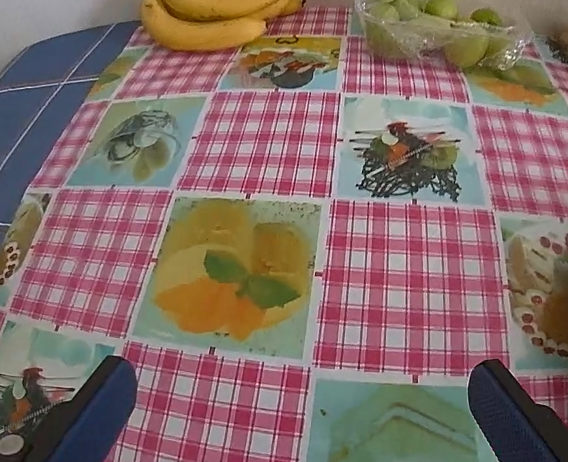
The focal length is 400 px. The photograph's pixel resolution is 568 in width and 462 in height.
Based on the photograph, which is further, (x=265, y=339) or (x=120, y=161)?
(x=120, y=161)

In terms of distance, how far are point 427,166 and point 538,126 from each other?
13.5cm

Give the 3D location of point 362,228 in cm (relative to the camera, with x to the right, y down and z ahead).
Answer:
(5.4, -0.2, 27.1)

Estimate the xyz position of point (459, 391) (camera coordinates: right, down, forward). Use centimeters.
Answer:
(10.1, 9.2, 20.2)

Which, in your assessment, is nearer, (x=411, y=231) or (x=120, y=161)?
(x=411, y=231)

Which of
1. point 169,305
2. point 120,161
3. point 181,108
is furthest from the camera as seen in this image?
point 181,108

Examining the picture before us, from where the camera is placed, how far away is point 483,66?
361 mm

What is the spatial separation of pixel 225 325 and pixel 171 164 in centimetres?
15.4

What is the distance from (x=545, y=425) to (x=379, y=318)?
16.9 centimetres

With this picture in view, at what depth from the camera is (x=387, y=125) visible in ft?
1.06

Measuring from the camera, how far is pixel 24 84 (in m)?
0.47

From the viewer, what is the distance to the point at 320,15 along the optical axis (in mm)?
453

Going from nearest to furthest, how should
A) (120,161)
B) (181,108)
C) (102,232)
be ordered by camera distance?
(102,232), (120,161), (181,108)

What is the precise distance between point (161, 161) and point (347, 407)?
0.24 m

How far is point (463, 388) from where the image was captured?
0.20 meters

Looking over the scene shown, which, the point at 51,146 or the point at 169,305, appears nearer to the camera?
the point at 169,305

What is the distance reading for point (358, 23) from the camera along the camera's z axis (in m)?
0.43

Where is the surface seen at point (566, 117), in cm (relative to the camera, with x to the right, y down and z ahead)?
(27.7, -11.5, 31.3)

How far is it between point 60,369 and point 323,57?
0.37 m

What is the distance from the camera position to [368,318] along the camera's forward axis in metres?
0.23

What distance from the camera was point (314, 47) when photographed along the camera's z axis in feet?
1.34

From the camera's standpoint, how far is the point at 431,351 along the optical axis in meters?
0.22

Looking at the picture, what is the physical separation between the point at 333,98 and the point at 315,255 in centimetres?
16.3
